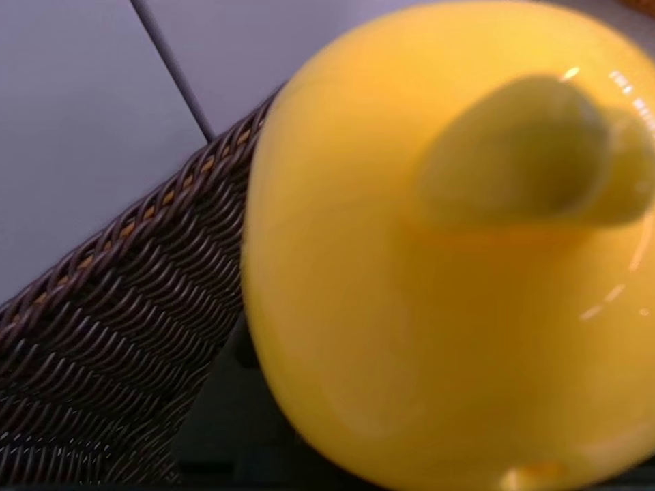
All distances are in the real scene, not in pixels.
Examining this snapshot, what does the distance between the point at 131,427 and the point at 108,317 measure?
79 millimetres

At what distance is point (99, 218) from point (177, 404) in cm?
11.4

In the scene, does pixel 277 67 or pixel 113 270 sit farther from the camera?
pixel 277 67

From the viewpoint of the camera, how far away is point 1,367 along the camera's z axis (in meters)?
0.171

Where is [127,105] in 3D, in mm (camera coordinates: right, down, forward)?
(-76, -54, 173)

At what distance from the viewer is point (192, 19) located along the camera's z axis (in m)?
0.170

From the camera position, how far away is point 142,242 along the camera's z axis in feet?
0.605

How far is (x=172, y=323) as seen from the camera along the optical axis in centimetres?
21.9

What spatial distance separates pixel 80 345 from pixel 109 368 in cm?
2.3

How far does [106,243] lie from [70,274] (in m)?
0.017

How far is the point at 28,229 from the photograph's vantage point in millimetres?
172

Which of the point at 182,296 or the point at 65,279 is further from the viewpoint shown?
the point at 182,296

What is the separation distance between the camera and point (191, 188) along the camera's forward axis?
0.187 metres

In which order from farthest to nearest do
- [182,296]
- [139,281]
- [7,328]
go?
[182,296] > [139,281] > [7,328]

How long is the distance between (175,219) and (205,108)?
0.049m

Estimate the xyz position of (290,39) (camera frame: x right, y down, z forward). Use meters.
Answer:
(-0.017, -0.093, 0.200)

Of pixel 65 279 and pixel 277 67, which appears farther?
pixel 277 67

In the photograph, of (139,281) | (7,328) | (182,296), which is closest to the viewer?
(7,328)

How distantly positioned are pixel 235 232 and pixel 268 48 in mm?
86

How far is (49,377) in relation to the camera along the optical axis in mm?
187

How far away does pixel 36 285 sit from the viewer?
0.564ft

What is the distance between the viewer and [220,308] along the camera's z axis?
9.30 inches

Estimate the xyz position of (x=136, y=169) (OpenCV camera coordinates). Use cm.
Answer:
(-7.7, -3.1, 18.3)
